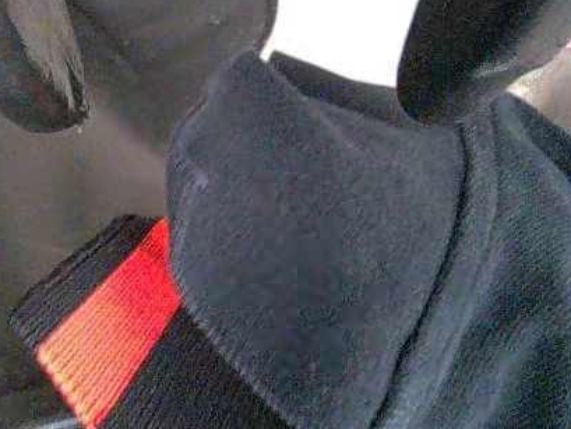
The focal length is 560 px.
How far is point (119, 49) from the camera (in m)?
0.36
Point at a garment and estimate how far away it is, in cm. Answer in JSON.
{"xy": [408, 299], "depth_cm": 8.9}
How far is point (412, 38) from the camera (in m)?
0.10
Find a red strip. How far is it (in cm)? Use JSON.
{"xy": [94, 352], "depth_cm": 8.5}
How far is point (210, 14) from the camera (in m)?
0.37
